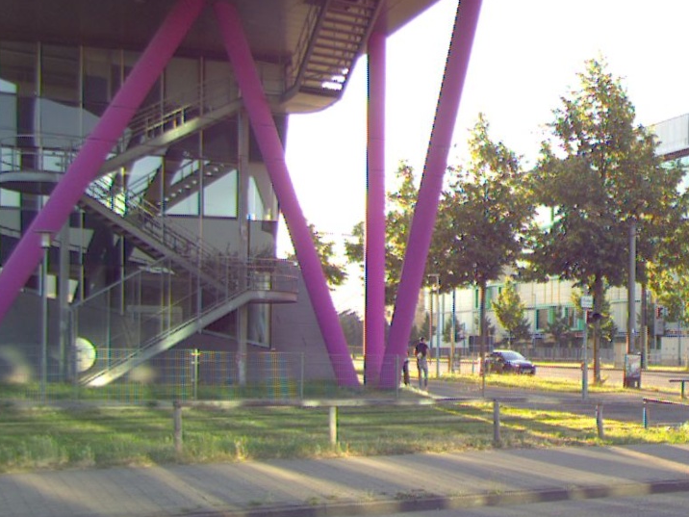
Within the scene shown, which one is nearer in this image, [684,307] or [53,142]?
[53,142]

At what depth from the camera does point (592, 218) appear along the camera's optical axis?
3605 centimetres

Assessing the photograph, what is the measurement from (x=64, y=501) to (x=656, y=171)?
3157cm

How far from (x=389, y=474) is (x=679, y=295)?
161ft

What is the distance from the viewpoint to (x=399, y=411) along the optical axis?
69.0ft

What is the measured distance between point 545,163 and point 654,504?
105ft

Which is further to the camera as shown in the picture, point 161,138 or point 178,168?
point 178,168

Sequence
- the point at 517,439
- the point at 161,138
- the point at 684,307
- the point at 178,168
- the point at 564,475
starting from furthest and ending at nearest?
the point at 684,307
the point at 178,168
the point at 161,138
the point at 517,439
the point at 564,475

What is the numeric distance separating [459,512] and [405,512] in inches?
21.5

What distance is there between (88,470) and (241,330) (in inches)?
893

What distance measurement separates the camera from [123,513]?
9.04 metres

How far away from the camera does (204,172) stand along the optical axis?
41.9 metres

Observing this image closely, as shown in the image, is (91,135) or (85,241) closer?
(91,135)

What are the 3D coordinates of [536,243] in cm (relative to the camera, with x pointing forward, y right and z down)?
(3919, 802, -67)

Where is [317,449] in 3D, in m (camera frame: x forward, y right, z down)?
(13.36, -0.35, 2.55)

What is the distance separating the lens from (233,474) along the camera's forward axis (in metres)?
11.2

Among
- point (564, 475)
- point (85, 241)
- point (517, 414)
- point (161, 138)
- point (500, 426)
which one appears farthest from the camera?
point (85, 241)

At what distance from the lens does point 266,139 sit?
107 ft

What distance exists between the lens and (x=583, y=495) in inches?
400

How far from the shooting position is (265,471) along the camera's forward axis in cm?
1144

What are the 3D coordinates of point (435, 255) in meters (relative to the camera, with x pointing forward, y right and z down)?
(50.04, 4.83, -0.18)

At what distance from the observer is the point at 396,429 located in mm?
17208

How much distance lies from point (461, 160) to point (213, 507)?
42176mm
